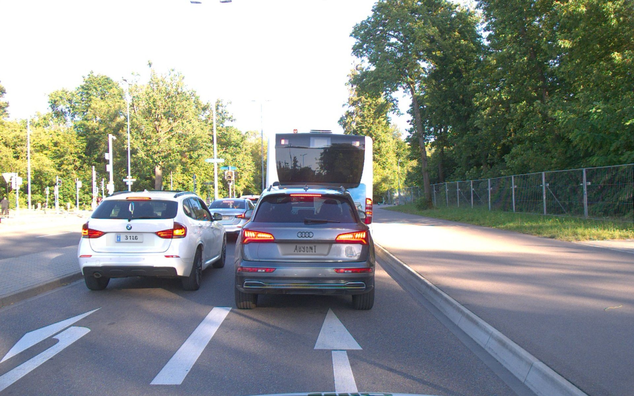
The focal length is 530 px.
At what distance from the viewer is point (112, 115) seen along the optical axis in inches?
3063

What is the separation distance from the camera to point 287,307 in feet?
22.0

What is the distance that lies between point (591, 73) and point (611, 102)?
2.87 m

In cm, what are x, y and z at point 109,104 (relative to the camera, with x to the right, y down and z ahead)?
(-3167, -1283, 7923)

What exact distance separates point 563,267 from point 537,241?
15.8ft

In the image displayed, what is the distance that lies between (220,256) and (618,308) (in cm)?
711

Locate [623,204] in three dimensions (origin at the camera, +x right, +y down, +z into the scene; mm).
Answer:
(11625, 366, 20590)

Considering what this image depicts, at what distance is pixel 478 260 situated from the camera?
10.8m

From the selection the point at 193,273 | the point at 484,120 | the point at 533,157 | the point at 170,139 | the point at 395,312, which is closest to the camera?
the point at 395,312

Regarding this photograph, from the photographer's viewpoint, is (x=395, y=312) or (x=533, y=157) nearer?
(x=395, y=312)

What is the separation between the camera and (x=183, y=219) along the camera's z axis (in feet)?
26.6

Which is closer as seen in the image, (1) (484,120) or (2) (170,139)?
(1) (484,120)

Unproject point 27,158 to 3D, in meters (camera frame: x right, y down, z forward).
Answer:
(-41.30, -4.78, 74.65)

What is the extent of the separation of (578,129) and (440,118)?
23.4 meters

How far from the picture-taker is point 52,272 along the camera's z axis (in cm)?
964

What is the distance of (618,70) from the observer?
68.0 ft

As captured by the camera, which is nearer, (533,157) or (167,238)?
(167,238)

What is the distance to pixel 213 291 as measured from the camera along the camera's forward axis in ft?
28.3

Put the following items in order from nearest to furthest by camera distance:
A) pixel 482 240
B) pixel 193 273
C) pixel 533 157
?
pixel 193 273
pixel 482 240
pixel 533 157

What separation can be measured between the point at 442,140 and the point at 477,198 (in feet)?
31.2

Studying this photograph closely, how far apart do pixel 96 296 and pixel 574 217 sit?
17.0 m

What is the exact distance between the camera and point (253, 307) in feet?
22.0

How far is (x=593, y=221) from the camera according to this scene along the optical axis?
1826 centimetres
